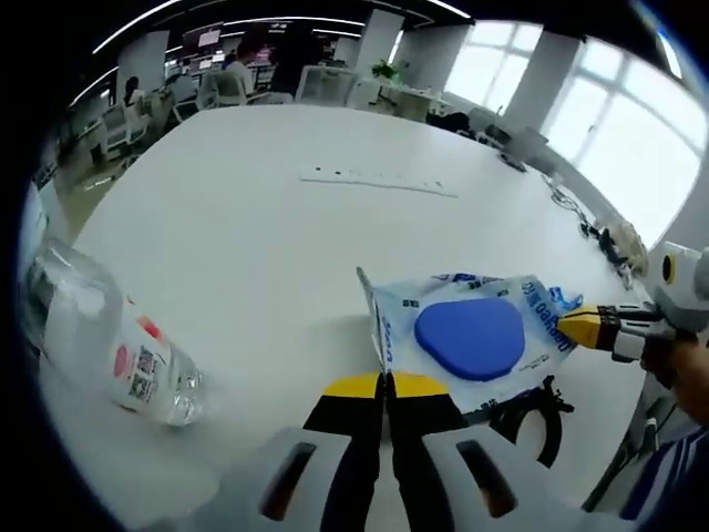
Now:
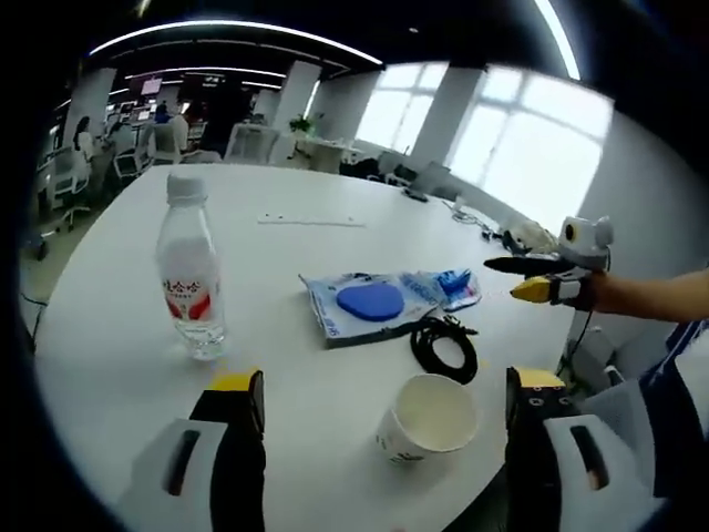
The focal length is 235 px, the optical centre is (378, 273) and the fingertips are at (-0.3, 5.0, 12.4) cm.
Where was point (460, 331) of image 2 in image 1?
[555, 406]
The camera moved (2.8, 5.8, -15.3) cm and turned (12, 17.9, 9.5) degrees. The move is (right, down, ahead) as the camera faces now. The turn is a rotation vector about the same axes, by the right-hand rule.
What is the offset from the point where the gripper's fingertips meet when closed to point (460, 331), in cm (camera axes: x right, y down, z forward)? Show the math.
In image 1: (555, 406)
Lens distortion: too large to triangulate
Depth ~ 34.3 cm
Right of the camera ~ 12.8 cm
Down from the camera ~ 9.1 cm
Offset = (right, down, depth) - fingertips = (12.8, 9.1, 34.3) - (-0.3, 5.0, 12.4) = (13.1, 4.1, 21.9) cm
Between the fingers? no
